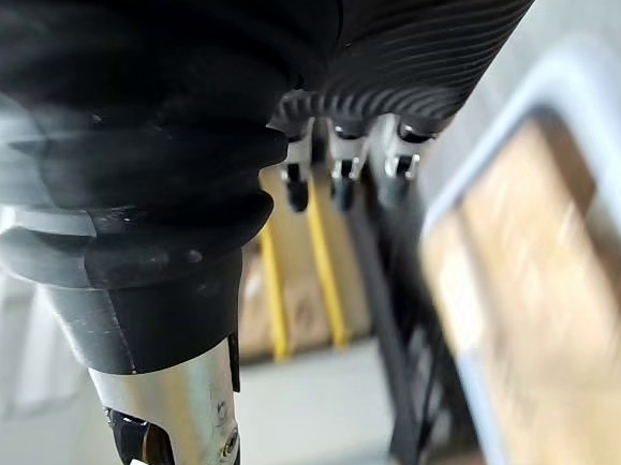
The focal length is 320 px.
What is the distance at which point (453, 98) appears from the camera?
98 millimetres

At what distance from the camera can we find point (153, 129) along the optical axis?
0.05m

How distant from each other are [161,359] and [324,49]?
78 mm

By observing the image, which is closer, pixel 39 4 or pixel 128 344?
pixel 39 4

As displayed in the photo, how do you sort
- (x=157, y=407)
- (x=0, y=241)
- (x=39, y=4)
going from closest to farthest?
(x=39, y=4) < (x=0, y=241) < (x=157, y=407)

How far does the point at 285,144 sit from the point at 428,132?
0.07 metres

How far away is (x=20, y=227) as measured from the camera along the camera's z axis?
0.197 ft

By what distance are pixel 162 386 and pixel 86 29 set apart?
0.254 ft

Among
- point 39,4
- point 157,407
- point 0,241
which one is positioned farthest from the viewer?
point 157,407

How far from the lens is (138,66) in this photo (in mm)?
44

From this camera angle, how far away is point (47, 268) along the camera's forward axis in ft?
0.19

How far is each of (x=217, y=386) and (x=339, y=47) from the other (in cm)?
9.0

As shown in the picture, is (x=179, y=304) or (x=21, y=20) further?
(x=179, y=304)

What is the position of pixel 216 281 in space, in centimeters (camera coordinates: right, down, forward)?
(-2.2, 1.2, 7.6)

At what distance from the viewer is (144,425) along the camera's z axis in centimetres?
8.6

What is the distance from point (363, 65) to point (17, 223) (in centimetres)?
8.3

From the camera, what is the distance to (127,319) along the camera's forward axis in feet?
0.23

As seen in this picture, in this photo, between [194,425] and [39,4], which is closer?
[39,4]

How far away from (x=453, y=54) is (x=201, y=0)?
6.1cm

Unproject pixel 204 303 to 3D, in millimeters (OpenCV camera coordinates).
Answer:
(-25, 17, 76)

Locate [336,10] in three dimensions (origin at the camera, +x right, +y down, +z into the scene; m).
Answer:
(0.004, -0.038, 0.058)

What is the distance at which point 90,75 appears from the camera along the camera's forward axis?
0.04m

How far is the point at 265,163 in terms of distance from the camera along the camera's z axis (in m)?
0.07
